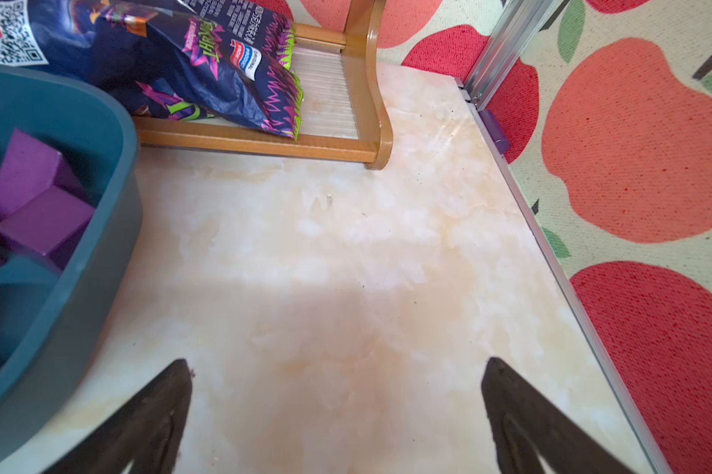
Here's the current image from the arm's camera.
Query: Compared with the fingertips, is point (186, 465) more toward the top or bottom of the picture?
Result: bottom
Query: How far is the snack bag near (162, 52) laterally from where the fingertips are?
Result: 4.1 inches left
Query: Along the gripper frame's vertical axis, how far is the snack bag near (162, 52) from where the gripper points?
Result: 3.3 inches up
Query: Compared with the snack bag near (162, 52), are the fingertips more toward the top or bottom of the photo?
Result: bottom
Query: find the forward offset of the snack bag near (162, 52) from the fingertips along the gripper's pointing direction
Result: about 5.4 inches
